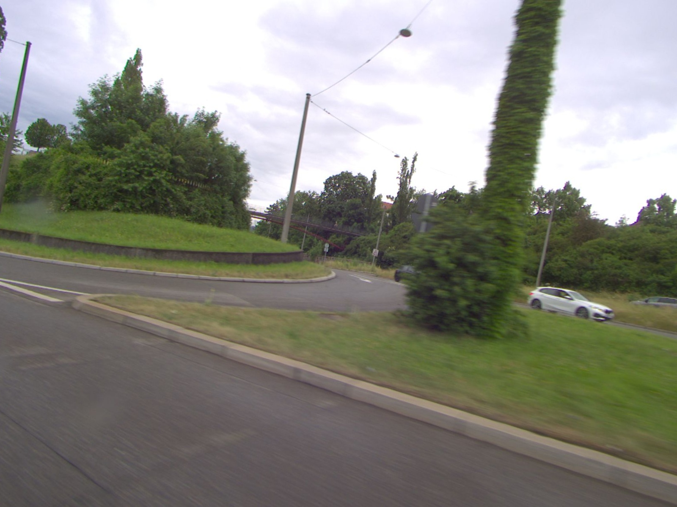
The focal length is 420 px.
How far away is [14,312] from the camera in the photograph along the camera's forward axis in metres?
7.13

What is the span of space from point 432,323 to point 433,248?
1763 millimetres

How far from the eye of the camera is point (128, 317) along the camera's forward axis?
713 cm

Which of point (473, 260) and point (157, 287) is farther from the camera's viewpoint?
point (157, 287)

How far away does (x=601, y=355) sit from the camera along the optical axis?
838 cm

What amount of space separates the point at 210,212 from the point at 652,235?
48.5 metres

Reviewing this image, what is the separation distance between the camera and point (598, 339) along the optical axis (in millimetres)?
10577

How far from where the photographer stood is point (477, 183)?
368 inches

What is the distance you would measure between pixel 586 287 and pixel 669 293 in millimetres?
7263

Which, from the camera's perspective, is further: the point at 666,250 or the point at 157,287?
the point at 666,250

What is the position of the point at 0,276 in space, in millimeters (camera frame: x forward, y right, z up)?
(11399, -9189, -623)

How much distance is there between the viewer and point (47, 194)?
26546 millimetres

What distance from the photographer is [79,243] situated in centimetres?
1880

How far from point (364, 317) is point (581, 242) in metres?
49.8

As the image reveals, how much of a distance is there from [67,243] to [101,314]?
1406cm

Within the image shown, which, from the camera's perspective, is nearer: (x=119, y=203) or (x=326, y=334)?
(x=326, y=334)

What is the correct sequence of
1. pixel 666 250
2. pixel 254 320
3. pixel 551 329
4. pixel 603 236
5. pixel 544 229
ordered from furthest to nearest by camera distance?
1. pixel 544 229
2. pixel 603 236
3. pixel 666 250
4. pixel 551 329
5. pixel 254 320

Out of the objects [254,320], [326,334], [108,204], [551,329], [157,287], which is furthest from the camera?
[108,204]

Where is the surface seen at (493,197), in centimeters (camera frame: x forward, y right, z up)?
(925, 342, 118)

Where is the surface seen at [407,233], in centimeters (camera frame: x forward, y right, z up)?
(7835, 1291, 366)

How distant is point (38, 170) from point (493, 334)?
30744 mm

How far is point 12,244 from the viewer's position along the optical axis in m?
19.6

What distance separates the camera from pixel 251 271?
63.6 ft
